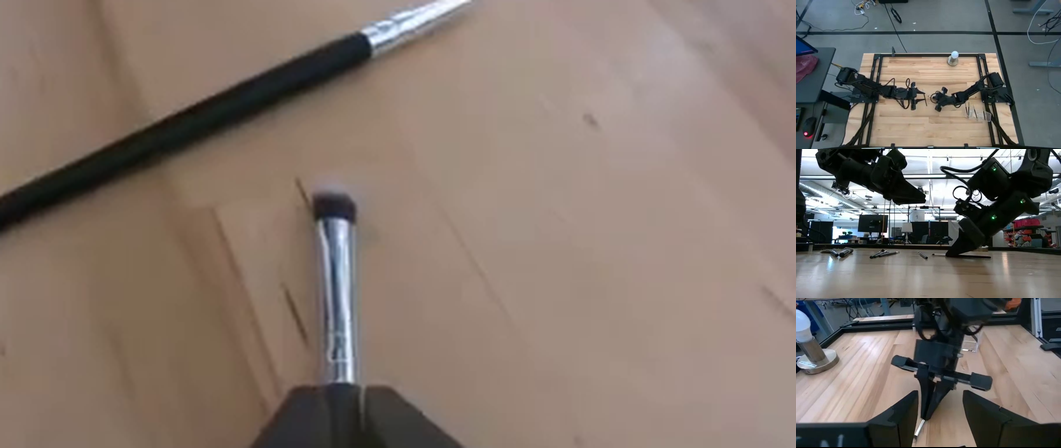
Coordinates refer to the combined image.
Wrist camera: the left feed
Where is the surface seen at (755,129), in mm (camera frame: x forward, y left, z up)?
(111, -47, 12)

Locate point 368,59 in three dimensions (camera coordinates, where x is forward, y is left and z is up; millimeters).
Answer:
(104, 4, 22)

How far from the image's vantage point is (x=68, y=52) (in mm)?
96

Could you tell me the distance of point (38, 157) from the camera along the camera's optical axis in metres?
0.09

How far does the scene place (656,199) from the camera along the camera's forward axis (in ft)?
0.33

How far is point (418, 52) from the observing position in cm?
10.8

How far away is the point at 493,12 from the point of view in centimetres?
11.5

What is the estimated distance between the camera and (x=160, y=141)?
9.0 cm

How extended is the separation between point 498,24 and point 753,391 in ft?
0.19

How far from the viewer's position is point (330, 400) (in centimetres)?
8.0

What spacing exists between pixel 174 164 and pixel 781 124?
8.1 cm

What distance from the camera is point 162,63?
0.10 m

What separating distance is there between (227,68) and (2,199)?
34 mm

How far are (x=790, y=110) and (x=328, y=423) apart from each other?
7.8 centimetres

